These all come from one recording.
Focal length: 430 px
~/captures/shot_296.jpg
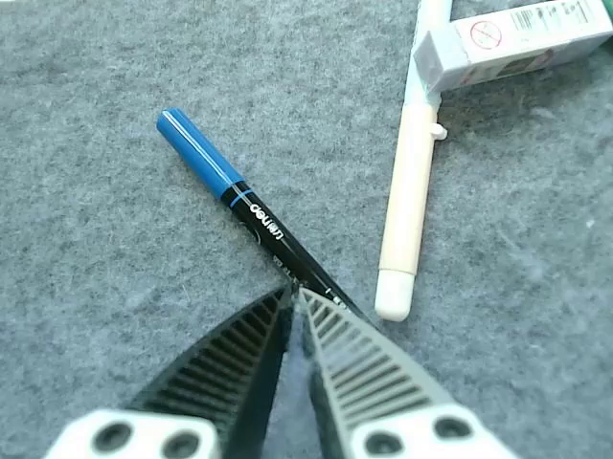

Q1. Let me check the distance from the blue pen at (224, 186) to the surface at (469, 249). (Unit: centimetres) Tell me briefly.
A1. Straight line: 8.6 cm.

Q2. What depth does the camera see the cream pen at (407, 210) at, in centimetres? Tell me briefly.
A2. Its depth is about 14.2 cm.

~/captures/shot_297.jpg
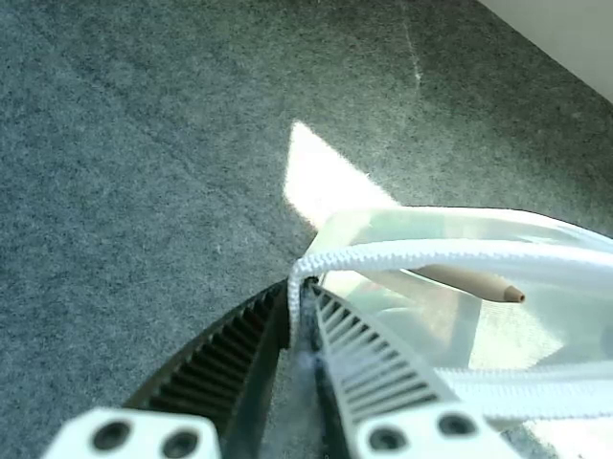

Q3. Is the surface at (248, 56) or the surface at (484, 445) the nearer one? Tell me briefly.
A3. The surface at (484, 445) is closer to the camera.

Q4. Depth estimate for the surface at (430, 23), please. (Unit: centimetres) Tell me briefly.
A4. Close to 37.3 cm.

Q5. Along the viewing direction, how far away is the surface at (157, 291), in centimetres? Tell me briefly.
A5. 27.8 cm or so.

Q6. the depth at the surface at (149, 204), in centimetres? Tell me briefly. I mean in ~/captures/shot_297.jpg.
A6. 29.4 cm, roughly.

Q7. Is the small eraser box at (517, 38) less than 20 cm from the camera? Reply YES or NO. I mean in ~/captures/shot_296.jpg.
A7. YES

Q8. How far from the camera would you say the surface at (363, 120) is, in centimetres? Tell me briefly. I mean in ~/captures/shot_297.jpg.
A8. It's 33.6 cm away.

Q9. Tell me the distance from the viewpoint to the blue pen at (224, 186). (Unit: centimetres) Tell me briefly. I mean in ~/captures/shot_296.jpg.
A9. The blue pen at (224, 186) sits about 15.1 cm away.

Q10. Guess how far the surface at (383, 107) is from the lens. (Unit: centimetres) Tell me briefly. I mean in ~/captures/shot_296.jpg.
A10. 16.0 cm from the camera.

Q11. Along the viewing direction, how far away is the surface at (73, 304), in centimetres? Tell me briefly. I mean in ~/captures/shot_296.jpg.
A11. Its depth is about 16.0 cm.

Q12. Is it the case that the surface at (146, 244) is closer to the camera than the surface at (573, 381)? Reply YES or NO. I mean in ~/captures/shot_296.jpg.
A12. NO

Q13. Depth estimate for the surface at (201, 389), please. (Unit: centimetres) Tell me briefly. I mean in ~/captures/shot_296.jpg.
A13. I'd say 9.3 cm.

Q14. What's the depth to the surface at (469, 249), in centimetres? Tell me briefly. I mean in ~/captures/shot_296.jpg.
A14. Roughly 14.3 cm.

